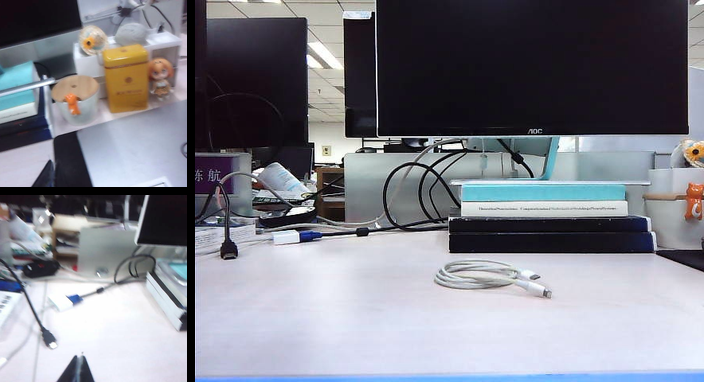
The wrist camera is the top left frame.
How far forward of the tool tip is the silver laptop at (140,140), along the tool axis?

15.6 cm.

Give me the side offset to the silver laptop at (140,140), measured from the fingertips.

Right: 12.2 cm.

